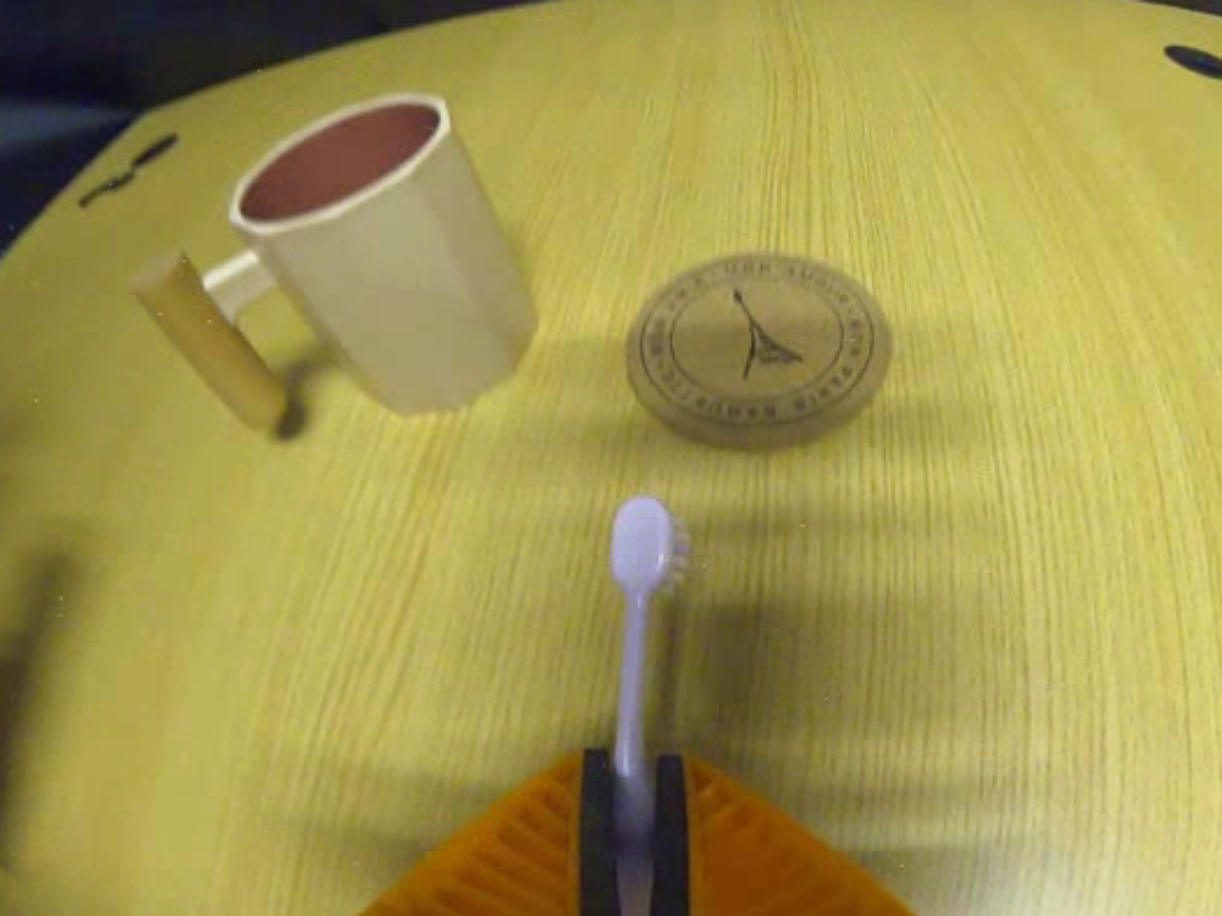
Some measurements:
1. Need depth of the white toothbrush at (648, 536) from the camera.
0.165 metres
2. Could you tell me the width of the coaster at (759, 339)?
0.090 metres
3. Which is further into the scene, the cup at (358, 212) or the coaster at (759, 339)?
the coaster
